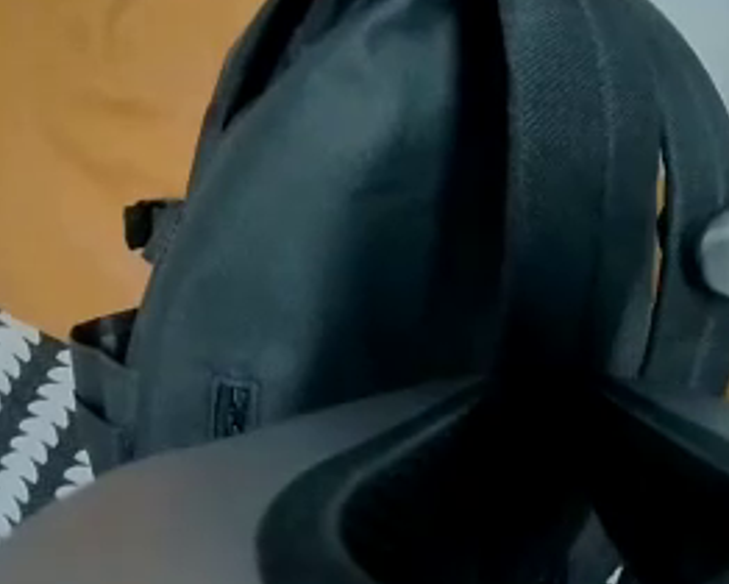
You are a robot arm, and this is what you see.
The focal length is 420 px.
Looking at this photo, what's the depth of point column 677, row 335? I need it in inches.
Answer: approximately 3.8 inches
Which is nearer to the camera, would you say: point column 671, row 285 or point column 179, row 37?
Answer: point column 671, row 285
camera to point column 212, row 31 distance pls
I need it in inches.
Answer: approximately 12.6 inches
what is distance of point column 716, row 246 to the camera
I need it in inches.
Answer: approximately 3.3 inches
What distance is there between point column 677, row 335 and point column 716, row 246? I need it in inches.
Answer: approximately 1.1 inches
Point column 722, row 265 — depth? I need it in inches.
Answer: approximately 3.3 inches
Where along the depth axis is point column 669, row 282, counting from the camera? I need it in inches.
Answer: approximately 3.7 inches
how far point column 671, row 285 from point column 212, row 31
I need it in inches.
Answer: approximately 14.7 inches
